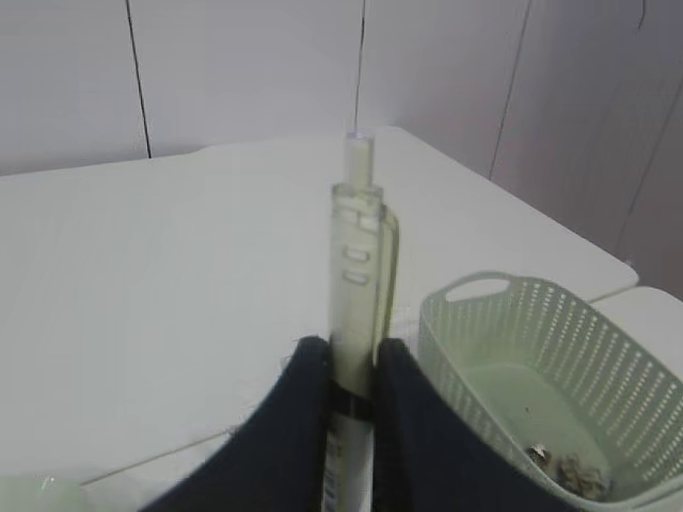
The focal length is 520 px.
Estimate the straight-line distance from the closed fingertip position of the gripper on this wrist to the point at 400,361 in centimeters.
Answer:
2.0

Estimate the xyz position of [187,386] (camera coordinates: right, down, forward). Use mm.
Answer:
(-137, 131, 466)

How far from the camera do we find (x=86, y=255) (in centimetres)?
63.0

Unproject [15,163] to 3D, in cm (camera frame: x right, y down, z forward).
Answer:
(-50.6, -11.7, 82.1)

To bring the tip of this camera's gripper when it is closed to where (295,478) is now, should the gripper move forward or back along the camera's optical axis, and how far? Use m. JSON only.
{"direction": "back", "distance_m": 0.052}

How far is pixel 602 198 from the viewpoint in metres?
1.576

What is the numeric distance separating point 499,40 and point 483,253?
2.053ft

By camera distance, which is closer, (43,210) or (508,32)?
(43,210)

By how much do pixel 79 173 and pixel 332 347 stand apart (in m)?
0.822

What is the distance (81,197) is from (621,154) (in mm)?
1396

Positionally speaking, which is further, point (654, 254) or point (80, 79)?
point (654, 254)

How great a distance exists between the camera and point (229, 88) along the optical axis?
3.000 ft

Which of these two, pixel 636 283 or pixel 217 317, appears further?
pixel 636 283

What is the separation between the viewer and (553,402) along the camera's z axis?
482mm

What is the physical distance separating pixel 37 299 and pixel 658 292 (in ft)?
2.329

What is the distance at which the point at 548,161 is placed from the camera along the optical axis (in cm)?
138.4

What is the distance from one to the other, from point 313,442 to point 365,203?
46 millimetres

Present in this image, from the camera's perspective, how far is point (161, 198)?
76.7cm

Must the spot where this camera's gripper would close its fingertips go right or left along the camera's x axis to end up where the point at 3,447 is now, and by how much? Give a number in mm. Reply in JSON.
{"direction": "left", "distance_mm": 260}

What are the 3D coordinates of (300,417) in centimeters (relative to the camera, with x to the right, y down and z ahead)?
(-0.7, 2.9, 8.5)

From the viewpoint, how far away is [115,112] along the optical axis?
2.787 feet

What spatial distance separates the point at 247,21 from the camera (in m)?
0.872

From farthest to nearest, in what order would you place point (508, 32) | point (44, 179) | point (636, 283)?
1. point (508, 32)
2. point (44, 179)
3. point (636, 283)

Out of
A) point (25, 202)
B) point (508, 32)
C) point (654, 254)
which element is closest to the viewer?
point (25, 202)

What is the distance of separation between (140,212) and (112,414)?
0.354 metres

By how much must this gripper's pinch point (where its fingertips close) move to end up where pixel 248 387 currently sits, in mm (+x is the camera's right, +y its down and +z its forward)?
(-86, 101, 350)

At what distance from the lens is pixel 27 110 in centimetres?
79.3
